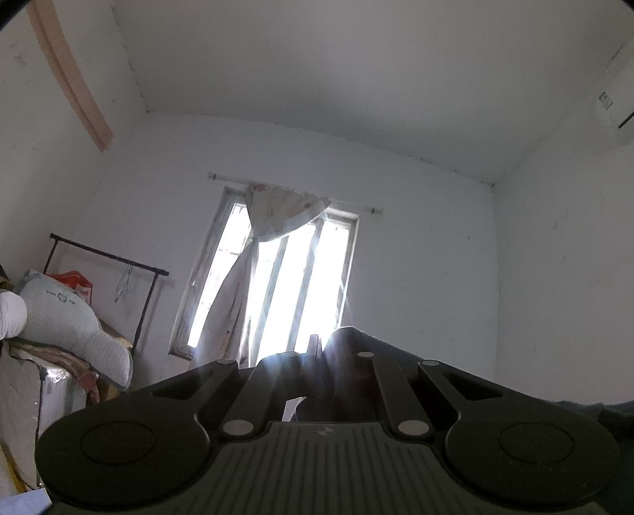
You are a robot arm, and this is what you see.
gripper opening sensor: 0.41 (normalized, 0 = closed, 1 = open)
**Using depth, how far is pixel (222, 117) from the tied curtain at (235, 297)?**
1.48 metres.

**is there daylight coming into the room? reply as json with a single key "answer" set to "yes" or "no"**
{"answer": "yes"}

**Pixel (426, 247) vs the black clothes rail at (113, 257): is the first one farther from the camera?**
Yes.

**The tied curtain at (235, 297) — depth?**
1.47 metres.

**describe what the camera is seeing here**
it's a view looking up into a plain white room, with a bright window and a pale curtain gathered over it on the far wall. on the left there's a pile of stuff, including something that looks like a whitish pillow, next to a dark metal rail. a black gripper fills the bottom of the picture.

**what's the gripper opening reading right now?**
0.41 (normalized)

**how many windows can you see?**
just one

